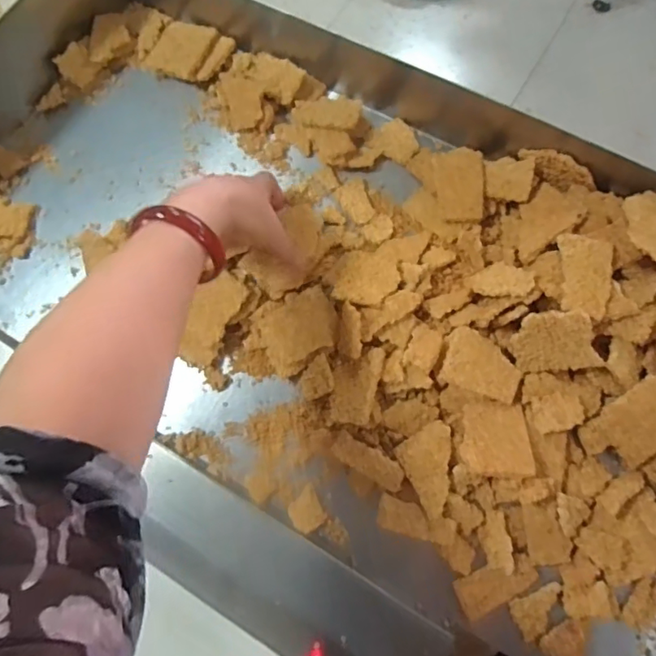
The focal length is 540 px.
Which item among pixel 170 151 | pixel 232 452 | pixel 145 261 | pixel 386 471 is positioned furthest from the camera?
pixel 170 151

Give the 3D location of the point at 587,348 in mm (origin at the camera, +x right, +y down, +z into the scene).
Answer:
(221, 16, 431)

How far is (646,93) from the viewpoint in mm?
1349

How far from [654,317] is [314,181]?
1.173 feet

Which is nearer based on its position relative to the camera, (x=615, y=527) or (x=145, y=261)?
(x=145, y=261)

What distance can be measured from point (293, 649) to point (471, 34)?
4.871 feet

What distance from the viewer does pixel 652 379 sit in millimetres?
424

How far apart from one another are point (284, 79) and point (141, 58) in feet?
0.60

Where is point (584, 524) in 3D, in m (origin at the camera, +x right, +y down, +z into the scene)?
(0.214, 0.160, 0.436)

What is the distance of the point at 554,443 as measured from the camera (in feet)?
1.48

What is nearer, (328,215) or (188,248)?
(188,248)

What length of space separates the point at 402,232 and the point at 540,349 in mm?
182

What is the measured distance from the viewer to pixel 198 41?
1.983ft

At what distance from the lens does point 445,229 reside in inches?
20.55

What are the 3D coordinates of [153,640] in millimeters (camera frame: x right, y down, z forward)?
(-133, 245, 483)

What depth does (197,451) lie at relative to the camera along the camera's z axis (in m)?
0.52

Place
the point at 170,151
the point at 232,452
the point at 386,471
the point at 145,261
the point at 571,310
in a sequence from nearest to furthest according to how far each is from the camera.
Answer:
the point at 145,261
the point at 571,310
the point at 386,471
the point at 232,452
the point at 170,151

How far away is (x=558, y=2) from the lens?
138.6 cm

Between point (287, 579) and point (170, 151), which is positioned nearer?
point (287, 579)

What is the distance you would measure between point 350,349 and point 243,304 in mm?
118

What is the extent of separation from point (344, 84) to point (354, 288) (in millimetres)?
254

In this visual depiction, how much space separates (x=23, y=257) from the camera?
607 mm

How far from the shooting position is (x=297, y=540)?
1.598 ft
